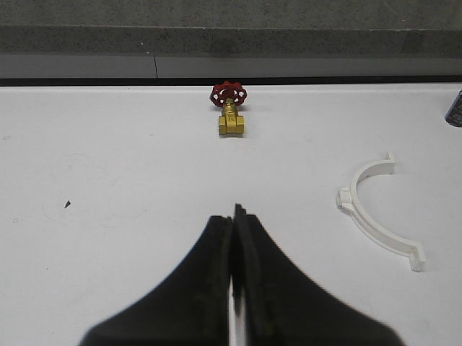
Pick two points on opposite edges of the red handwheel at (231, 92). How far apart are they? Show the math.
True size ~ 5.1 cm
Endpoints: (210, 94), (246, 91)
Apparent size = sqrt((246 - 210)**2 + (94 - 91)**2) = 36 px
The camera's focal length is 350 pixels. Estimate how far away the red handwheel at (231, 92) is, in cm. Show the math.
Distance = focal length * true size / apparent size = 350 * 5.1 / 36 = 49.6 cm
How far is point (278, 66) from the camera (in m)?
0.560
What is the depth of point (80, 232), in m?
0.366
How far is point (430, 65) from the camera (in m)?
0.577
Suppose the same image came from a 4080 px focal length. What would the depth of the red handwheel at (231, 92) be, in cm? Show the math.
Distance = focal length * true size / apparent size = 4080 * 5.1 / 36 = 578.0 cm
